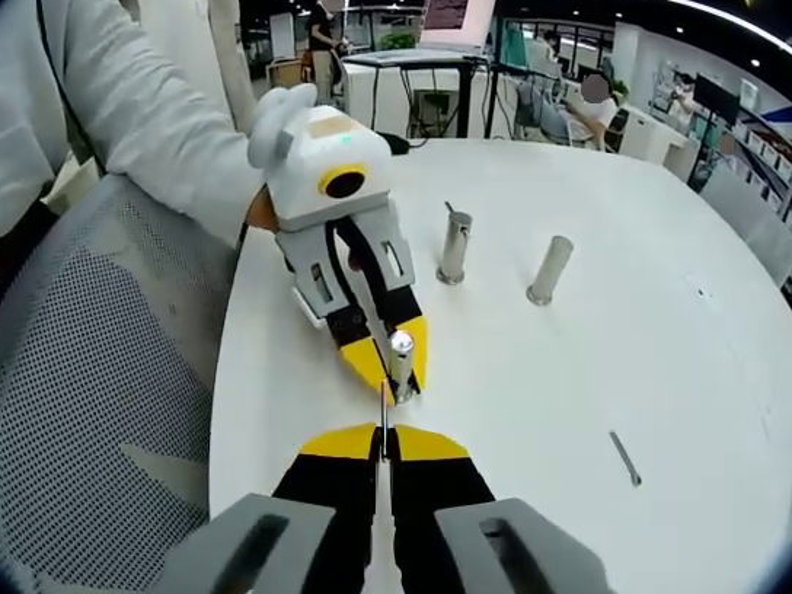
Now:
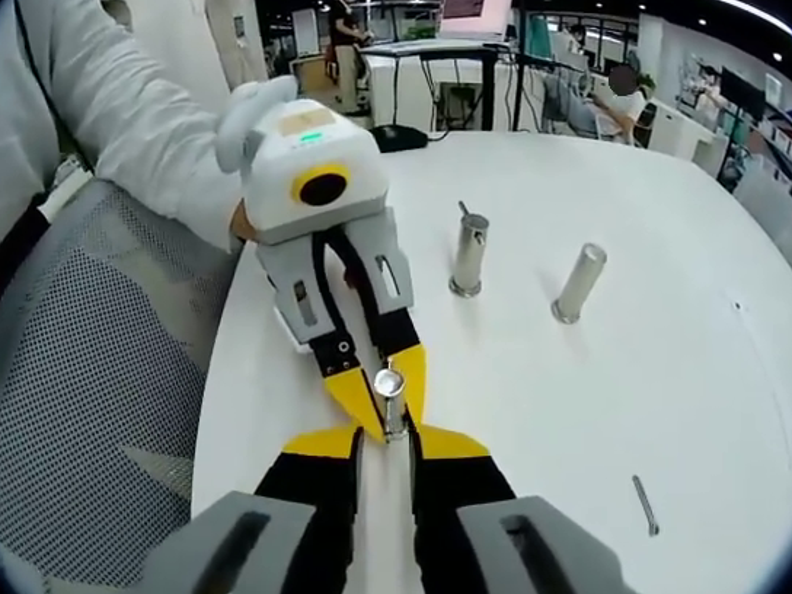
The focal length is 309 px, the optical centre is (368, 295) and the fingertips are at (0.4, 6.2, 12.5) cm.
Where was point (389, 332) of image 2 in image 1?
[394, 307]
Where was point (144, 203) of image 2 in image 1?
[157, 197]
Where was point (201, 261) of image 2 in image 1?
[200, 261]
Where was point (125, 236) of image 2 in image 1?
[132, 232]
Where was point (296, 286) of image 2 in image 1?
[313, 267]
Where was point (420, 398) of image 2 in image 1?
[423, 366]
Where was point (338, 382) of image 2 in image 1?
[353, 349]
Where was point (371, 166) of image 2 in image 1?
[385, 166]
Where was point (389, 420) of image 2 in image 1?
[400, 382]
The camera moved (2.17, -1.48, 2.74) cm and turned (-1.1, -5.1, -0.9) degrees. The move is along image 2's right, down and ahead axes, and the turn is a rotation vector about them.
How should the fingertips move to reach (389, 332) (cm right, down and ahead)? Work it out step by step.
Same point in image 1: (394, 307)
Lens distortion: small
Corrected for the turn = (394, 307) rotated by (1.1, 5.1, 0.9) degrees = (422, 302)
Disparity in x = 422 - 389 = 33 px
Pixels from centre = 422 - 368 = 54 px
Depth = (focal length * move right - pixels from centre * move ahead) / disparity = (309 * 2.17 - 54 * 2.74) / 33 = (670.53 - 147.96) / 33 = 522.57 / 33 = 15.8 cm
Right of the camera = (x - centre x) * depth / focal length = (389 - 368) * 15.8 / 309 = 1.1 cm
Down from the camera = (y - centre y) * depth / focal length = (332 - 295) * 15.8 / 309 = 1.9 cm
Offset = (right, down, depth) - fingertips = (1.1, 1.9, 15.8) - (0.4, 6.2, 12.5) = (0.7, -4.3, 3.3) cm
Would the fingertips close on that exact spot? no
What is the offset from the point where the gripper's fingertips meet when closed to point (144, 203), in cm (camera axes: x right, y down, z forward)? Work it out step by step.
Same point in image 1: (157, 197)
Lens distortion: too large to triangulate
Depth ≈ 21.5 cm
Right of the camera ≈ -20.2 cm
Down from the camera ≈ -8.3 cm
Offset = (right, down, depth) - fingertips = (-20.2, -8.3, 21.5) - (0.4, 6.2, 12.5) = (-20.6, -14.5, 9.0) cm
Would the fingertips close on that exact spot? no
